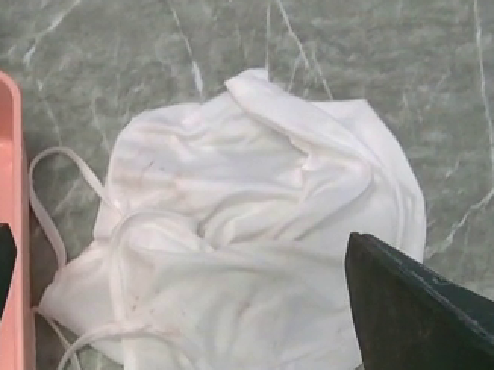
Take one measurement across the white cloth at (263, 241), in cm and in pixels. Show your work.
Real size: about 28.4 cm
Edges: (58, 324), (416, 181)
Size in the image = sqrt((416 - 58)^2 + (324 - 181)^2) = 386 px
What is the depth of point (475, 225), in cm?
46.5
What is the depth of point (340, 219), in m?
0.439
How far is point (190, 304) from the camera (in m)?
0.389
